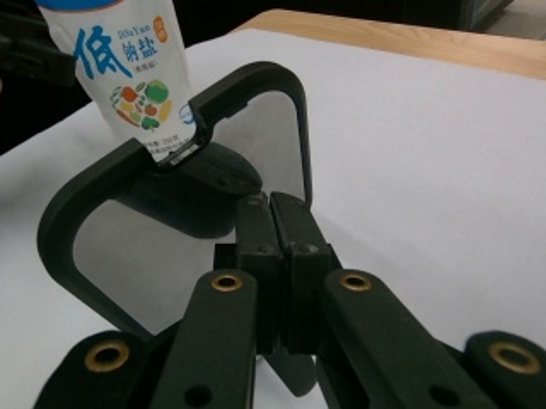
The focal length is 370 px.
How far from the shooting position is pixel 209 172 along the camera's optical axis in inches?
4.70

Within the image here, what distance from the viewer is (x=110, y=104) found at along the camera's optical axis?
0.300m

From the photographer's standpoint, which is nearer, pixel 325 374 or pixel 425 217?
pixel 325 374

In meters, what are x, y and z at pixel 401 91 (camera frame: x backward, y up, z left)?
(-0.340, 0.101, -0.113)

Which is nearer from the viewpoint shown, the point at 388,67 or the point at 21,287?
the point at 21,287

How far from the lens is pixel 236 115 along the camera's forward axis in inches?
5.05

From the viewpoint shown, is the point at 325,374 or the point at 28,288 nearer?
the point at 325,374

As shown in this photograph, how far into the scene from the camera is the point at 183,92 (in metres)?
0.301

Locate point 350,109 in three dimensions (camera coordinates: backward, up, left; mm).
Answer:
(-338, 84, -68)

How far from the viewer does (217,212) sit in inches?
5.01

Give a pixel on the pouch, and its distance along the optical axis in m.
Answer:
(125, 69), 0.276 m

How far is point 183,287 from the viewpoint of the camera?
14.6cm

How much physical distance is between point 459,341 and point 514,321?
2.8 cm

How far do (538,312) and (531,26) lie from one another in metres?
1.833

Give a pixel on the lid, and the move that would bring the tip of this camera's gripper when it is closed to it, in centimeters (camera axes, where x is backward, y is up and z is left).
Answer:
(176,196), offset (0.2, 0.9, 2.8)

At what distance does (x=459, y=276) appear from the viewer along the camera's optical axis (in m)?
0.210

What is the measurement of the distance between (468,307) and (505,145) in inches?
5.15

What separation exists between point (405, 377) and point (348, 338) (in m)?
0.012

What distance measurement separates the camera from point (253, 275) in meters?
0.080
